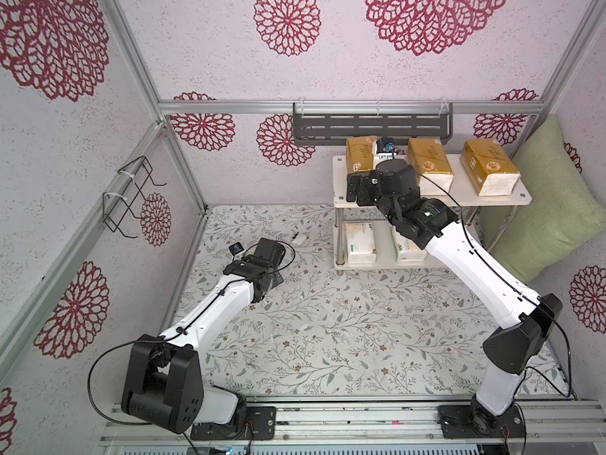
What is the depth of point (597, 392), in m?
0.79
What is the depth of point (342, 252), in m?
0.94
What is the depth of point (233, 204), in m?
1.27
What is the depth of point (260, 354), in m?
0.87
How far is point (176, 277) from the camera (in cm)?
108.7
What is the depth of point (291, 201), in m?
1.26
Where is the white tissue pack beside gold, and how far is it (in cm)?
(360, 241), 97.4 cm
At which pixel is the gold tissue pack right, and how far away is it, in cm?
(491, 171), 72.1 cm
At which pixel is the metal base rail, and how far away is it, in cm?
(394, 425), 76.5 cm
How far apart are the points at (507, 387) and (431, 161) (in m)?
0.50
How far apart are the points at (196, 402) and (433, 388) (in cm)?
60.9
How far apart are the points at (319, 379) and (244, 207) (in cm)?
72.4
